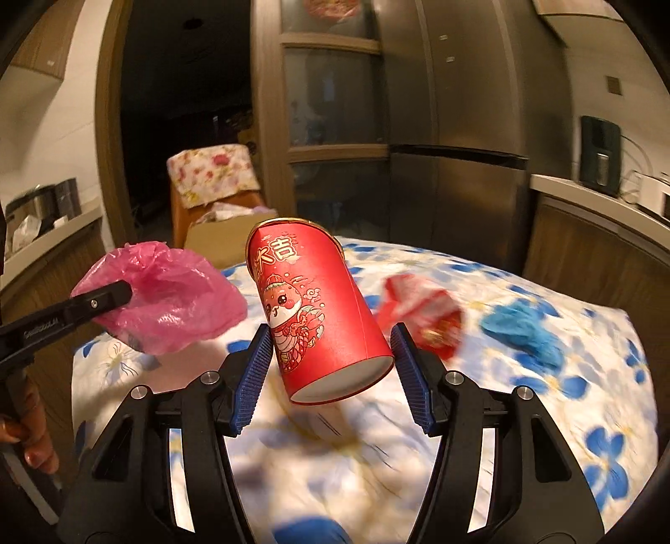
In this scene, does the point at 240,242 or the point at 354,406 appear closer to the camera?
the point at 354,406

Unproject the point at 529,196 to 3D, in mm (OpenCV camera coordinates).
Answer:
(634, -225, 615)

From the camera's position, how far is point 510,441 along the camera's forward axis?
0.047 meters

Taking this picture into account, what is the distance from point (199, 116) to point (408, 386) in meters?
5.001

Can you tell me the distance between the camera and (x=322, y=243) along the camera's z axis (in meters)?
0.129

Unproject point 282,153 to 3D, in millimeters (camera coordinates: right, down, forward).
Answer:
(-217, -496, 1033)

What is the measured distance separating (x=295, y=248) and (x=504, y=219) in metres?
0.780

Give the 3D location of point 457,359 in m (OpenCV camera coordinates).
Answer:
(0.123, 0.091, 0.216)

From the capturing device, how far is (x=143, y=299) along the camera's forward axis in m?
0.146

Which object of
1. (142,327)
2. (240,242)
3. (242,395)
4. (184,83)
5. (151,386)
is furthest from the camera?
(184,83)

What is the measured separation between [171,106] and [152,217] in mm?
2054

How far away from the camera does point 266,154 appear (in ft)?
3.314

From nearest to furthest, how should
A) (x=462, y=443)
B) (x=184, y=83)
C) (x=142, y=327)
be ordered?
(x=462, y=443) < (x=142, y=327) < (x=184, y=83)

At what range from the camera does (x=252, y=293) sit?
33.2 cm

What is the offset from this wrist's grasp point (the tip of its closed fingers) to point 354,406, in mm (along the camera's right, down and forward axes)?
(18, 77, 55)

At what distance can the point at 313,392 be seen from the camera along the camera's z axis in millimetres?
98

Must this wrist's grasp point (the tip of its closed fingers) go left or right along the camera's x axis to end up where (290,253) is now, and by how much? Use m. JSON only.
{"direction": "left", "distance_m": 0.020}

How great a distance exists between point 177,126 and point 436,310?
5.014m

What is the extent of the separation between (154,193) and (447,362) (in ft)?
16.657

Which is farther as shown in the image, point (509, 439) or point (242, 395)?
point (242, 395)

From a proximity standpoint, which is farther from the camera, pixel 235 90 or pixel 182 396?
pixel 235 90

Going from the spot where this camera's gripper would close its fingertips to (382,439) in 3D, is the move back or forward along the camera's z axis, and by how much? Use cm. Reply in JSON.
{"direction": "forward", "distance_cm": 2.6}

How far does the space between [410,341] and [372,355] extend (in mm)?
17

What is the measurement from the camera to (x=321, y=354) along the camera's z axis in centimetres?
9.2

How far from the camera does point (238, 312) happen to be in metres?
0.159

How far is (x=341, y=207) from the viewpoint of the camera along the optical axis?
1.278 meters

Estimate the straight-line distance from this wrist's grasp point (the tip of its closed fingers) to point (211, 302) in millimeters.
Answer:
78
